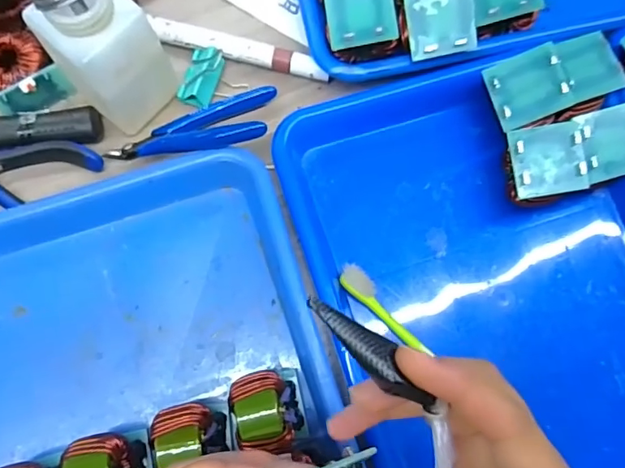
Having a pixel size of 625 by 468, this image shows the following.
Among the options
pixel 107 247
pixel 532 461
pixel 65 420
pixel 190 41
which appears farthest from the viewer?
pixel 190 41

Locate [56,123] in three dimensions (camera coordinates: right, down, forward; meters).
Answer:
(-0.175, -0.072, 0.358)

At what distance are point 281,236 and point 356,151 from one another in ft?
0.307

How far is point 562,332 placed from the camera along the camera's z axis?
1.085ft

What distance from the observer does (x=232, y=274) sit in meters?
0.337

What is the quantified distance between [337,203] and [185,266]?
0.378ft

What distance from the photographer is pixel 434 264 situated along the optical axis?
341mm

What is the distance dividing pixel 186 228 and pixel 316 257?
0.313ft

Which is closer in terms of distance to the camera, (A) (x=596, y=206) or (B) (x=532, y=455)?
(B) (x=532, y=455)

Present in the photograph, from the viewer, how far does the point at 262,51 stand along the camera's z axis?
0.379 m

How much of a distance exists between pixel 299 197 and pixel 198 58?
13.7 centimetres

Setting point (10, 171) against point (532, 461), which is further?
point (10, 171)

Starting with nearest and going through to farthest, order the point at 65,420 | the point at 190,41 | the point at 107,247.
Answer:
1. the point at 65,420
2. the point at 107,247
3. the point at 190,41

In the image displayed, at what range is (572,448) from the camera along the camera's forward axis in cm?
30.5

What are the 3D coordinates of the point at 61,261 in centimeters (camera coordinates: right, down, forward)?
(-17.1, 2.2, 34.2)

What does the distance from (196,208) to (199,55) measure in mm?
116

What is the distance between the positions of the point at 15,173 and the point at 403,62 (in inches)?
11.31

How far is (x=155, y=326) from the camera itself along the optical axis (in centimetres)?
32.9

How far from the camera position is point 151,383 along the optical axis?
1.044 feet

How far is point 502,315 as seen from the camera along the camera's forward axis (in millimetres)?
332

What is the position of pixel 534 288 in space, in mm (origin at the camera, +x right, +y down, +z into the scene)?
(158, 40, 335)

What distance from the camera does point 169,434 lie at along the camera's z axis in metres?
0.268
